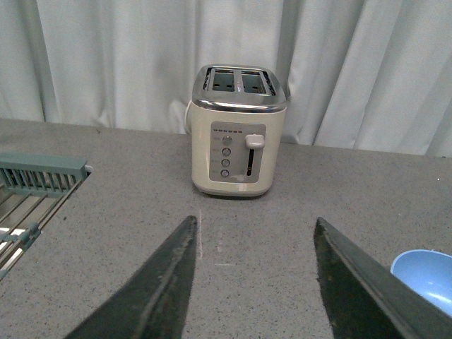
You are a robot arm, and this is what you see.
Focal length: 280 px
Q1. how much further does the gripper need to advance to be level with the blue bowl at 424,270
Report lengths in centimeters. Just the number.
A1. 17.7

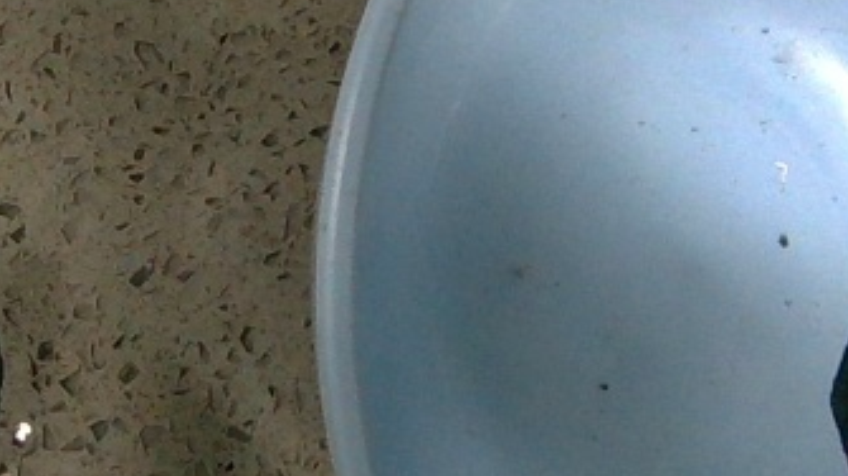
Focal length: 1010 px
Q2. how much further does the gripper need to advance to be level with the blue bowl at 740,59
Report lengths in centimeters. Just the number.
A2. 5.8

